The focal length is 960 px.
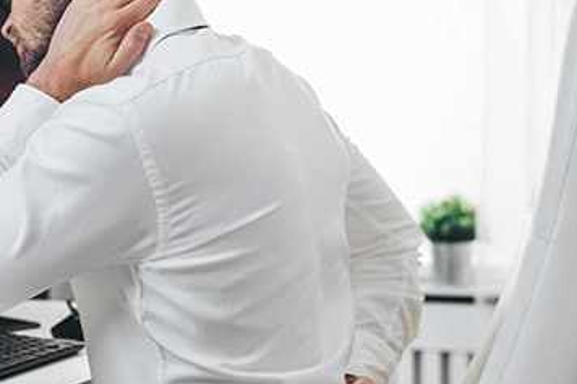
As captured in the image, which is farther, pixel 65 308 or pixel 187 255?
pixel 65 308

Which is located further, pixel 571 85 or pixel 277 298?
pixel 277 298

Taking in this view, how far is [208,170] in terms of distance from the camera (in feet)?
2.68

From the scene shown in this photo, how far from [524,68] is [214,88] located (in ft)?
4.05

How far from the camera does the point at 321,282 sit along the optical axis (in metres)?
0.96

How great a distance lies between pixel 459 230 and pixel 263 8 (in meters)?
0.65

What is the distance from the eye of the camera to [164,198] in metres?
0.81

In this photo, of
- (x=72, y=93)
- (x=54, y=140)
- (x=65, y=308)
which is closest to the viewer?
(x=54, y=140)

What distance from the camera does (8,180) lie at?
81 centimetres

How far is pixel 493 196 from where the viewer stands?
1.97 m

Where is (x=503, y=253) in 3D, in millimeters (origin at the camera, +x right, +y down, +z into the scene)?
(442, 126, 2007)

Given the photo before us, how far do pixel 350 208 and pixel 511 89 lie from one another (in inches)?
34.7

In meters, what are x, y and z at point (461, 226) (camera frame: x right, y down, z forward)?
(0.35, 0.07, 1.94)

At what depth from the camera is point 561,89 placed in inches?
26.5

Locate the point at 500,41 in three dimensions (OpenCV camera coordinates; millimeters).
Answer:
(430, -307, 1950)

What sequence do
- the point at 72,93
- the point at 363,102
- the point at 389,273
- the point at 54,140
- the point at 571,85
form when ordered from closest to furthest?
the point at 571,85
the point at 54,140
the point at 72,93
the point at 389,273
the point at 363,102

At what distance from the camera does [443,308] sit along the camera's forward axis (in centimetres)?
194

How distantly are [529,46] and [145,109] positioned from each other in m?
1.29

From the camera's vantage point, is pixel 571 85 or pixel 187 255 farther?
pixel 187 255

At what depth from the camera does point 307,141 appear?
0.94 metres

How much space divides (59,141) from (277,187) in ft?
0.64

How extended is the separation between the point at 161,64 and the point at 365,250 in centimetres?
46

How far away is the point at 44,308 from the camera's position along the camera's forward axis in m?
1.72
